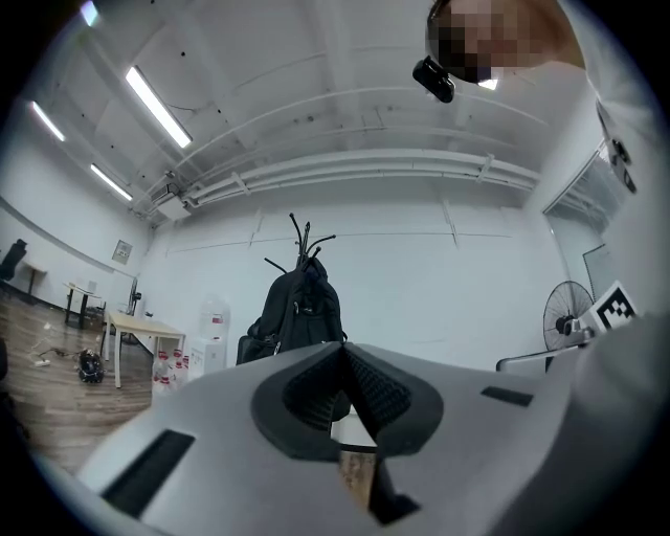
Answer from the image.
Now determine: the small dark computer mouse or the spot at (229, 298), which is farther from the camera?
Can't see any small dark computer mouse
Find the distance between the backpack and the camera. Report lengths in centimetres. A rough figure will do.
52
